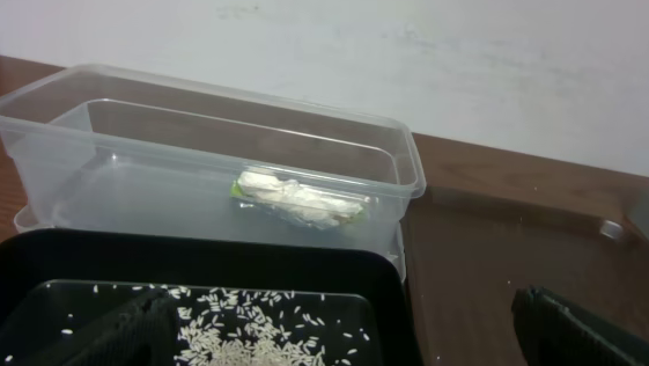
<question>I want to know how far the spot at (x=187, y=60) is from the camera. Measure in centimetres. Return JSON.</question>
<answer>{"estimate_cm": 58.0}</answer>
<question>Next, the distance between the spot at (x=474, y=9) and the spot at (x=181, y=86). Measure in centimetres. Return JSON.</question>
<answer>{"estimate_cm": 40.2}</answer>
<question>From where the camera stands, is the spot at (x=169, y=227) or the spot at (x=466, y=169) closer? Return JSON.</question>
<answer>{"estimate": "spot at (x=169, y=227)"}</answer>
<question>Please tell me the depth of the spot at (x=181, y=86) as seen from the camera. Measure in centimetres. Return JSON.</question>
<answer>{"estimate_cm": 37.3}</answer>
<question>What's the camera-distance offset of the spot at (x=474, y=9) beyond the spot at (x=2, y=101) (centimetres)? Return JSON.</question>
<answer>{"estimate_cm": 22.9}</answer>
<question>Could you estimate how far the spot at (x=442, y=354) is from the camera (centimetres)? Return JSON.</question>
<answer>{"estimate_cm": 27.4}</answer>
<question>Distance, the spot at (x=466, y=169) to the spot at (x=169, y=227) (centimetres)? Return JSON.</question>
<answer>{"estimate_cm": 39.7}</answer>
